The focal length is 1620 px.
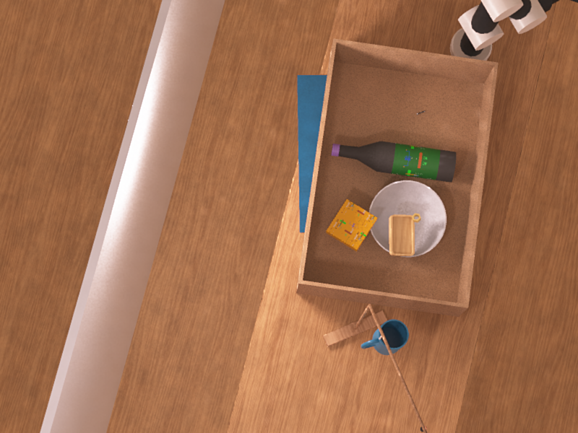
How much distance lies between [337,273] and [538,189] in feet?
3.723

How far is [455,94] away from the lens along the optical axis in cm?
405.4

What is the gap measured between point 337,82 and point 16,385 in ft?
4.614

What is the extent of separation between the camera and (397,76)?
13.315 feet

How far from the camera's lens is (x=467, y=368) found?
393.4 cm

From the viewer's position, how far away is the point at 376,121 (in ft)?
13.240

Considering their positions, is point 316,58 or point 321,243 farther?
point 316,58

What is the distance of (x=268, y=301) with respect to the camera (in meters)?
3.949

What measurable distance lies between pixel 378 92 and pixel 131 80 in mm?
1109

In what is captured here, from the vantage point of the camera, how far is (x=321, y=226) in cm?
398.3

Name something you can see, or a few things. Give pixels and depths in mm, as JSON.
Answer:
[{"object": "tray", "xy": [402, 235], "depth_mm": 3918}, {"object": "bowl", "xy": [410, 204], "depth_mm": 3995}]

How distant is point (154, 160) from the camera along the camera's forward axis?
414.1cm

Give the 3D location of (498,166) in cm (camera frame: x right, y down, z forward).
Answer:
(52.0, -12.4, 402.7)

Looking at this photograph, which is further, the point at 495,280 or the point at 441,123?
the point at 495,280

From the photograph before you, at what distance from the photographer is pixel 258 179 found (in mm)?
4860

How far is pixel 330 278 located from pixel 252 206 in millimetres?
926

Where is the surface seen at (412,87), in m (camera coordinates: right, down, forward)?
(0.309, -0.322, 4.054)
